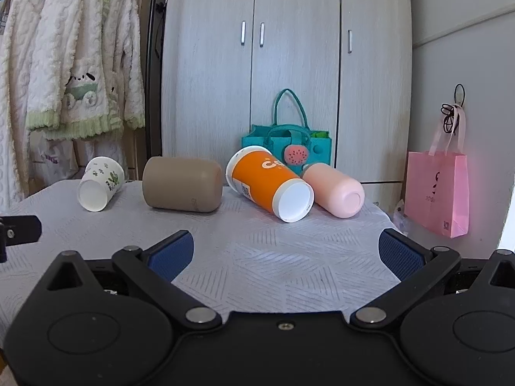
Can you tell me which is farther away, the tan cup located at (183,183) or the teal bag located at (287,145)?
teal bag
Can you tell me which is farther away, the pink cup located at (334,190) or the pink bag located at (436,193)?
pink bag
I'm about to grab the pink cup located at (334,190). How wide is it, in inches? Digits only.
2
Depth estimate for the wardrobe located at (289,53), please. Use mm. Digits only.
1052
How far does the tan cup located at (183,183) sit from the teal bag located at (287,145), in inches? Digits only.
23
